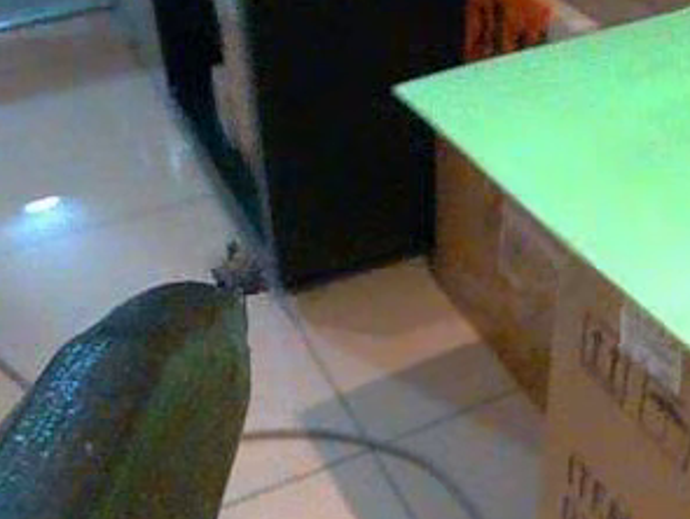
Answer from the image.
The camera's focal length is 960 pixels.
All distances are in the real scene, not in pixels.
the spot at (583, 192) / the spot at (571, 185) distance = 0.7cm
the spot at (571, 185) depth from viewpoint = 45.4cm
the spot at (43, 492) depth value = 6.7cm
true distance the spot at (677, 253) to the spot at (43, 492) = 38.0cm
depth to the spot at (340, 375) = 107.3cm
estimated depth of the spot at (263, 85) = 97.4cm
